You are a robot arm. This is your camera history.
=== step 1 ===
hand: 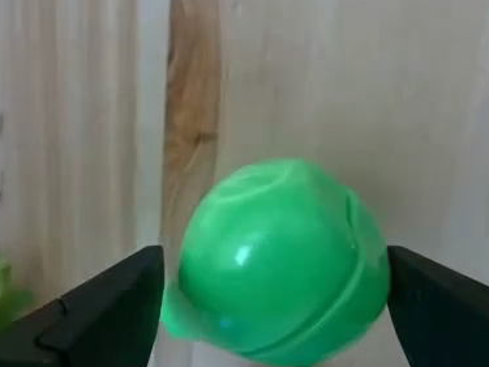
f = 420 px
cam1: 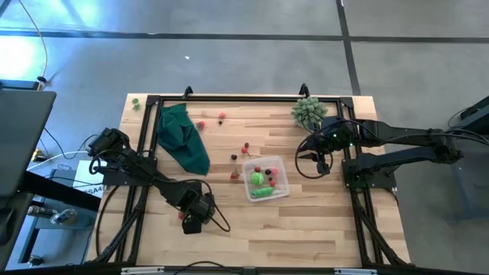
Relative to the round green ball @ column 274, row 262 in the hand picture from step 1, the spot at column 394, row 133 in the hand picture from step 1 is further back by 3.8 centimetres.
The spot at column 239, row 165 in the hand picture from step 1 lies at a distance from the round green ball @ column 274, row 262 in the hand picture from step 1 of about 4.3 centimetres.
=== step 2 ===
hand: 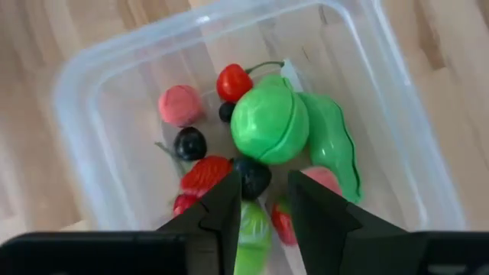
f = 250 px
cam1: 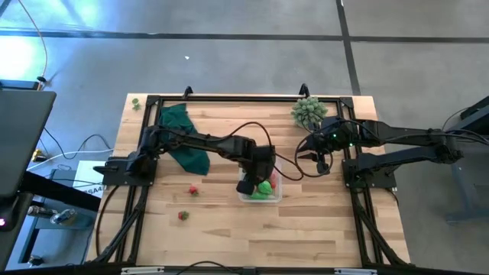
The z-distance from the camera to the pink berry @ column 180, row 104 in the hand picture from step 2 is 16.2 centimetres.
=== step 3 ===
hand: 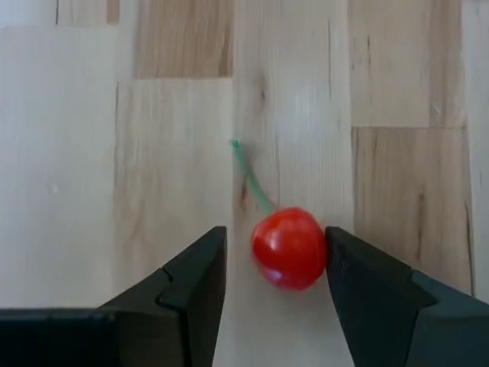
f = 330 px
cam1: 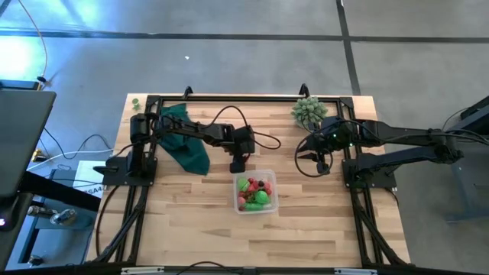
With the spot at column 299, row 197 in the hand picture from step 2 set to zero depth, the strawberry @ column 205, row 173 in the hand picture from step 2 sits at 7.1 centimetres.
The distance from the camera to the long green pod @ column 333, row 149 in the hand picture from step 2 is 15.2 centimetres.
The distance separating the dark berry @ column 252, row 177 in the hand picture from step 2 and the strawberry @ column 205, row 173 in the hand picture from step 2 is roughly 3.0 centimetres.
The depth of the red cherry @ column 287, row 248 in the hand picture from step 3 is 10.2 centimetres.
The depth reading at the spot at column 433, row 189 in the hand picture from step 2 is 19.4 centimetres.
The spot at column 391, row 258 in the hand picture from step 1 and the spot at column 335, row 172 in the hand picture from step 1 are 3.4 centimetres apart.
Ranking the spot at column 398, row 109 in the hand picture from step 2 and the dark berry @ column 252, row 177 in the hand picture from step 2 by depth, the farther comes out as the spot at column 398, row 109 in the hand picture from step 2.
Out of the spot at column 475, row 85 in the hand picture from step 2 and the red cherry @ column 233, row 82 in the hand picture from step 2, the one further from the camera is the spot at column 475, row 85 in the hand picture from step 2.
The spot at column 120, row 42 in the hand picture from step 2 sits 18.0 centimetres from the camera.
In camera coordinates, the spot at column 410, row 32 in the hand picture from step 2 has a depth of 19.4 centimetres.
